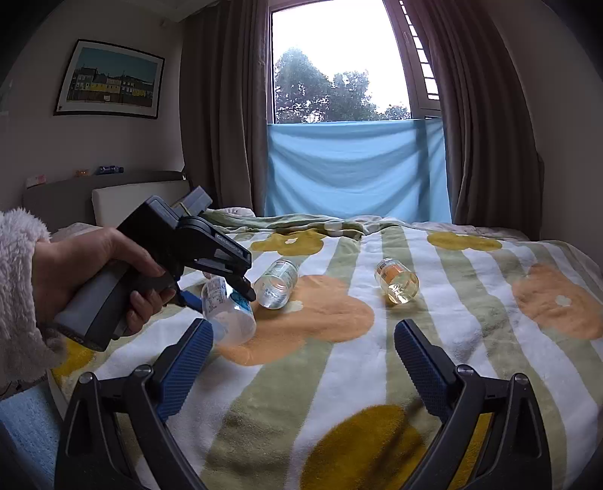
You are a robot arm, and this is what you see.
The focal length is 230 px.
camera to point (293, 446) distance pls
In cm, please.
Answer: roughly 13.7 centimetres
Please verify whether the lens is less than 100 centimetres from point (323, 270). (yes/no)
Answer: yes
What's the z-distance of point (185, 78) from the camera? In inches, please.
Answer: roughly 44.2 inches
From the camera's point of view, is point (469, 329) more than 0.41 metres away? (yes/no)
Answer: no
